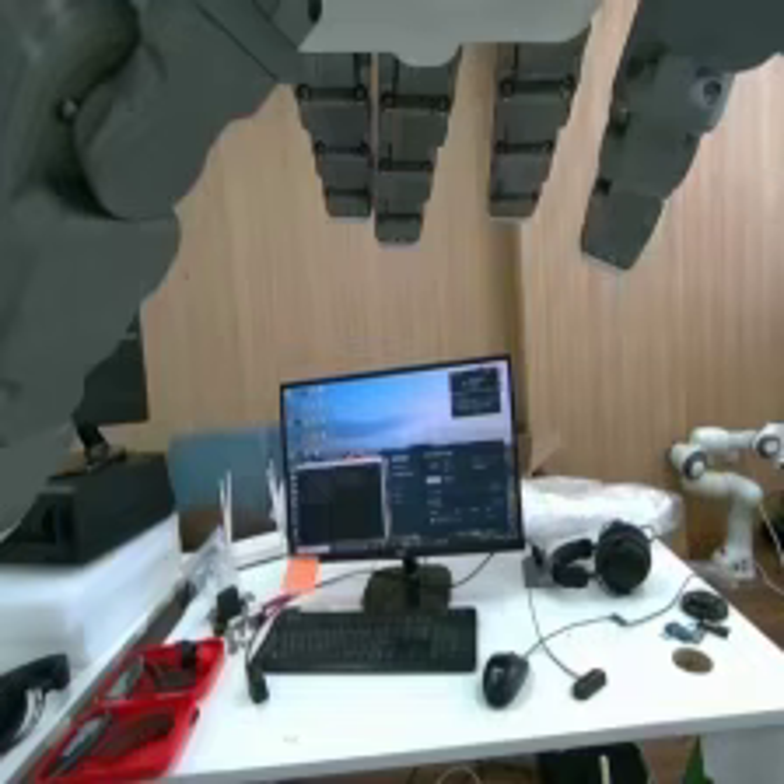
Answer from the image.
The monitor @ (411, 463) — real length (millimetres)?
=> Approximately 521 mm
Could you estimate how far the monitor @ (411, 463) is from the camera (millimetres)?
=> Approximately 1079 mm
